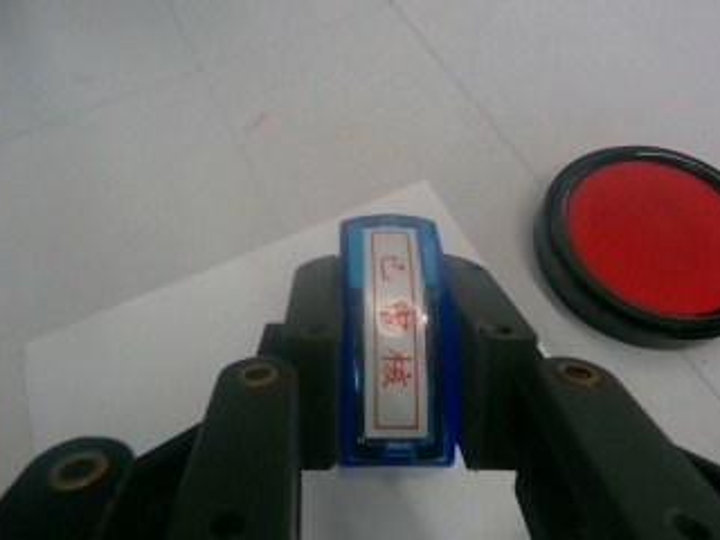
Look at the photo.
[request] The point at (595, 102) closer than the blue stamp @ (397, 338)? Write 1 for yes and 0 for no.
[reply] 0
